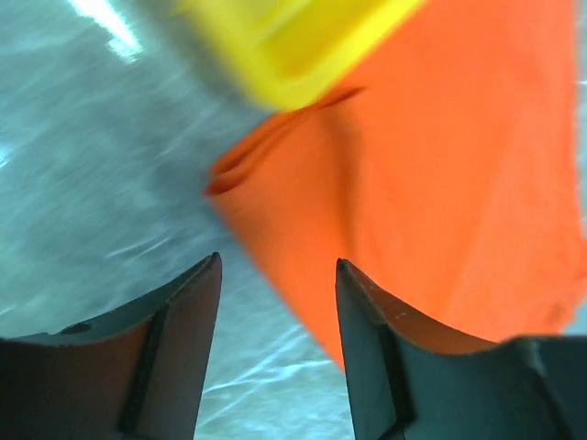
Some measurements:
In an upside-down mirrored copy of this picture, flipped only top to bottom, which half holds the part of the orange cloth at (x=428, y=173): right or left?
right
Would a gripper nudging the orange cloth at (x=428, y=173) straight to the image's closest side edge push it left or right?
right
